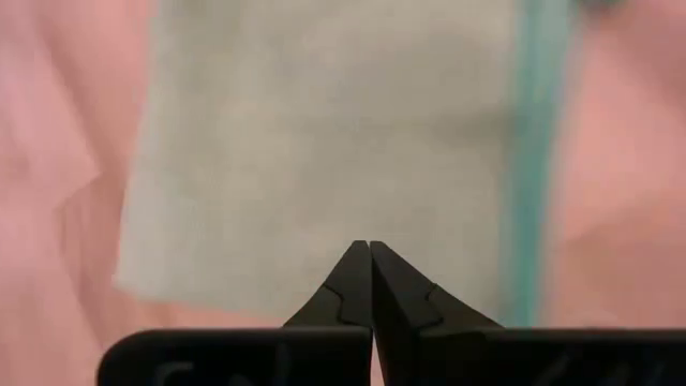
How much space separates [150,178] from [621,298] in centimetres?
23.3

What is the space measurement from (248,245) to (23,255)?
156 mm

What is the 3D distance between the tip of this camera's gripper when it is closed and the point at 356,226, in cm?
5.8

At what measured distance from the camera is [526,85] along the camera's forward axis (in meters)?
0.152

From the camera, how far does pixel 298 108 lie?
0.180 meters

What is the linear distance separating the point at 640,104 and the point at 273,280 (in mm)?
177

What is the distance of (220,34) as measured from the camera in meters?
0.197

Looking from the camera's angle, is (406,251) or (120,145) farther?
(120,145)

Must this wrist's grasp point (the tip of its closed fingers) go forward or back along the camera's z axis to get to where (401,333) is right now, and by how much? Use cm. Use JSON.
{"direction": "back", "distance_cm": 3.9}

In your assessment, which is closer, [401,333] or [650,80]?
[401,333]

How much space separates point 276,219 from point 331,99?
2.63 inches

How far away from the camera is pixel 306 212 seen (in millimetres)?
174

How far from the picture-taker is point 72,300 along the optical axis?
204 mm

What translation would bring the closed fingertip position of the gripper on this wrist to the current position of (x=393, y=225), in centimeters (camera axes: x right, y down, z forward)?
(1.4, -0.4, 5.3)

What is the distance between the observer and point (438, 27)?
0.164 m

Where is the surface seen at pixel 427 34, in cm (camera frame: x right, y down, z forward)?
(4.1, -7.6, 16.6)

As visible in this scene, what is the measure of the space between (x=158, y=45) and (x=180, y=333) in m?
0.222

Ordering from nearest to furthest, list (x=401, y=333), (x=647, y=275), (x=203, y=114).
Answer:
(x=401, y=333), (x=647, y=275), (x=203, y=114)

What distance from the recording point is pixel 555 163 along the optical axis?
5.78 inches

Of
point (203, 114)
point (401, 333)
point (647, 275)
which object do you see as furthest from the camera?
point (203, 114)

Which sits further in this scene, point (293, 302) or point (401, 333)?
point (293, 302)

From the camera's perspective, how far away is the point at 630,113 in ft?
0.459

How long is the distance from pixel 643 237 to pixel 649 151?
0.112 feet

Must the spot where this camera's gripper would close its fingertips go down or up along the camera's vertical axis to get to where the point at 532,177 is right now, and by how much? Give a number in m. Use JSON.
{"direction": "up", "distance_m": 0.026}

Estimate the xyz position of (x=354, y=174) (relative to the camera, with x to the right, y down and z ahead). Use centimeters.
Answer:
(0.6, -1.0, 16.9)

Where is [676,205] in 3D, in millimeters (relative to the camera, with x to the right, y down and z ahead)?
(130, 4, 134)

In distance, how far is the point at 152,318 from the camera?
19.1 centimetres
